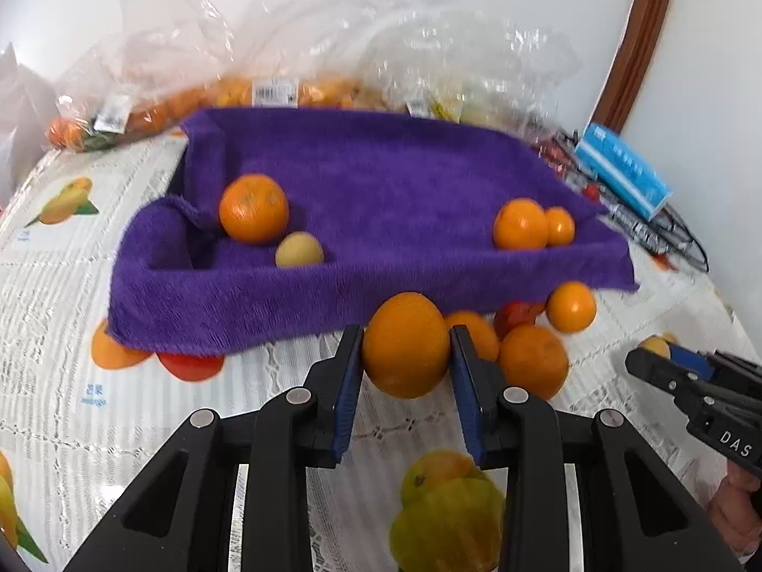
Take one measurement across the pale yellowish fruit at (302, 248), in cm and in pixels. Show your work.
True size ~ 2.4 cm
Endpoints: (275, 251), (322, 247)
Size in pixels = sqrt((322 - 275)**2 + (251 - 247)**2) = 47 px
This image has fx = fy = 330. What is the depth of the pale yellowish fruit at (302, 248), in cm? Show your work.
Distance from the camera = focal length * true size / size in pixels = 330 * 2.4 / 47 = 16.9 cm
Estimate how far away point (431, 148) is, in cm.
32.9
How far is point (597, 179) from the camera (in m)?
0.397
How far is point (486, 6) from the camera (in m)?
0.399
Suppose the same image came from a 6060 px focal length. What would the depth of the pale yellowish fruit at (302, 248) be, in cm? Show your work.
Distance from the camera = focal length * true size / size in pixels = 6060 * 2.4 / 47 = 309.4 cm
